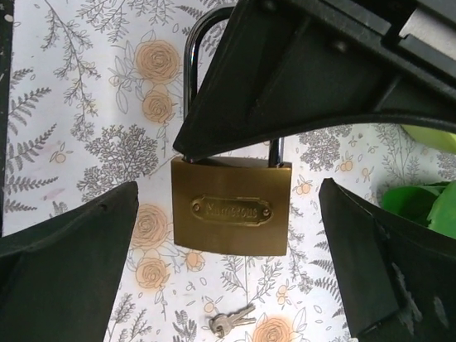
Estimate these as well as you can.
**Question:** My fingers vs the thin metal key: how far apart, left to right? In centimetres, please. Use signs: + is left.
**Answer:** 0.9

**Question:** Determine how far the end effector tips are from the padlock. In centimetres, please.
**Answer:** 0.6

